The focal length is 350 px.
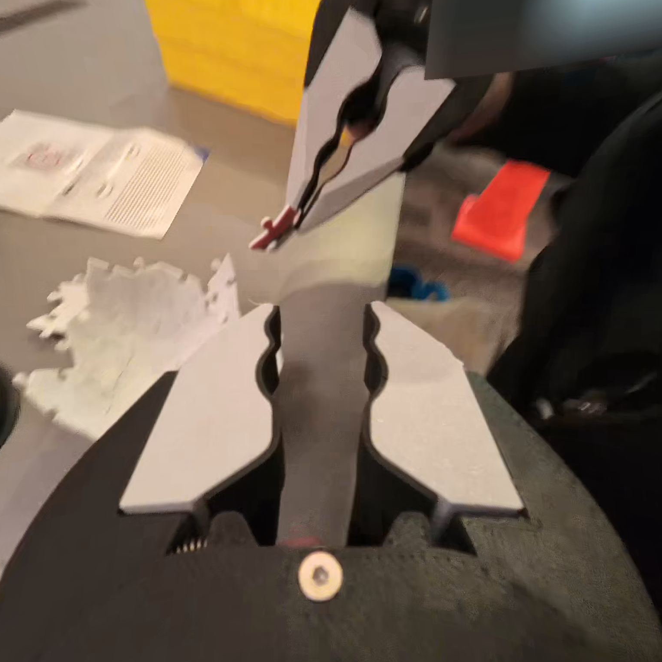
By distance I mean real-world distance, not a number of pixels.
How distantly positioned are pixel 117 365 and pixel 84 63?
0.487 meters

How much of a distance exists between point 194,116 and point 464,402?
0.482 meters

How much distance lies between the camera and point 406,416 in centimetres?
7.9

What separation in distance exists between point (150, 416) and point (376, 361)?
0.058 meters

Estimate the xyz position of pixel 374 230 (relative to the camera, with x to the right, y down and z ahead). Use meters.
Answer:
(0.043, -0.101, 0.356)

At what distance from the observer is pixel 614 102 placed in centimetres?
26.3

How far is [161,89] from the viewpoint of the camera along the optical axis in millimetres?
447

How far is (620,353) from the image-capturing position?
169mm

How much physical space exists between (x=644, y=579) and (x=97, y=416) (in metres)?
0.251

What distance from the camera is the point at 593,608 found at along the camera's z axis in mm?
50

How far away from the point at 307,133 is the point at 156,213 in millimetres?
209

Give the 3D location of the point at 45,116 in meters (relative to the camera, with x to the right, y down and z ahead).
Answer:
(-0.310, -0.231, 0.371)

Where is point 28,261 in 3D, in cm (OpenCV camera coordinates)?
(-23.3, -5.3, 26.2)

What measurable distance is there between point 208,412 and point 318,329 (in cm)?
19.6

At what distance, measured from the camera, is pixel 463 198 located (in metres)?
1.718

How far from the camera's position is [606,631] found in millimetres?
48

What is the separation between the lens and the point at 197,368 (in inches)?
3.63

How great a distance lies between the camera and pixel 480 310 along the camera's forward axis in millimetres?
356
